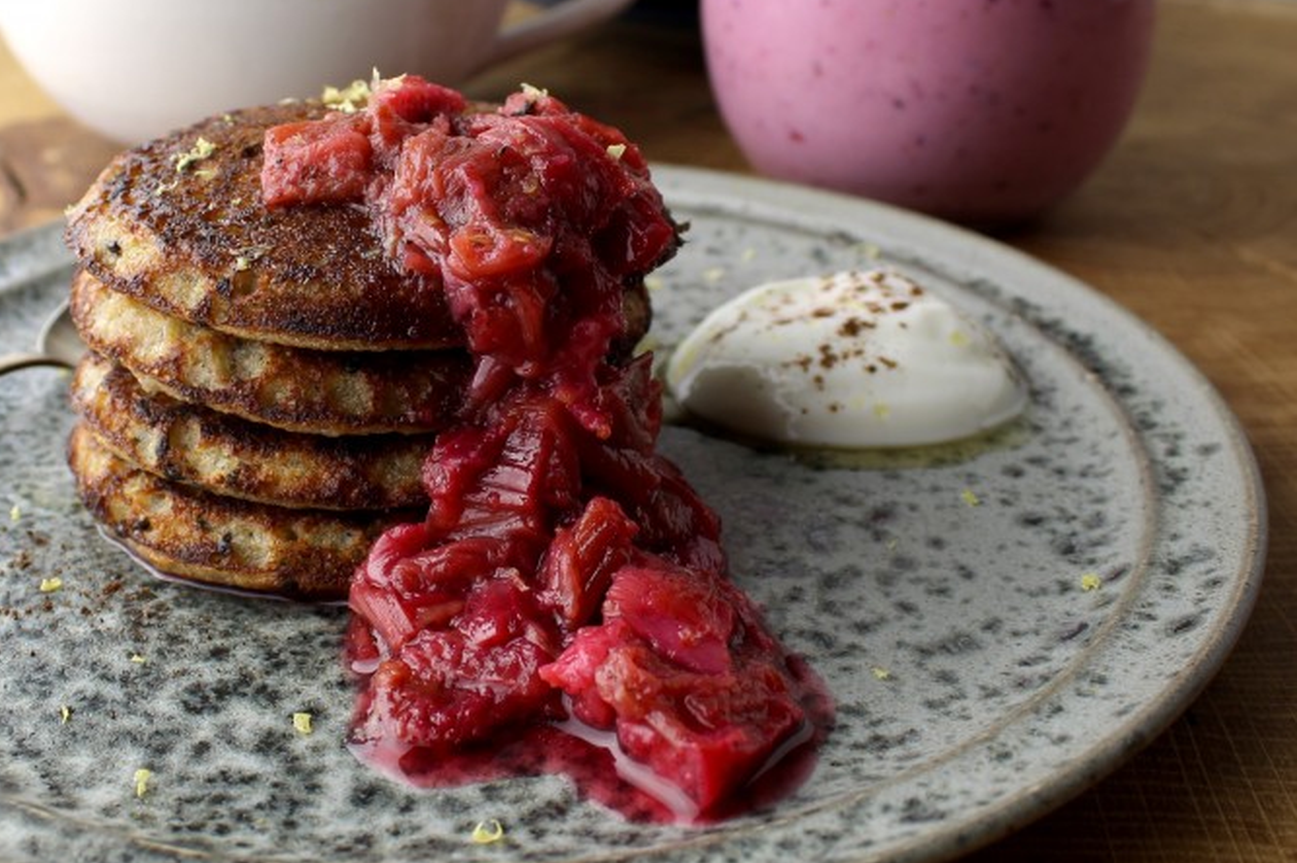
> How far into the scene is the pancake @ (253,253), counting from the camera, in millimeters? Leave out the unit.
398
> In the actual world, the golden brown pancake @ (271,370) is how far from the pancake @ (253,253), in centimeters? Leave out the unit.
2
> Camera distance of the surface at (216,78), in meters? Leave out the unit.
0.56
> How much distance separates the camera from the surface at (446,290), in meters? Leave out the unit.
0.40
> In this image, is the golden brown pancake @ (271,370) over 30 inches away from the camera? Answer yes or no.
No.
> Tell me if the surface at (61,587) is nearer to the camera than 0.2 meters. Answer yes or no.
No.
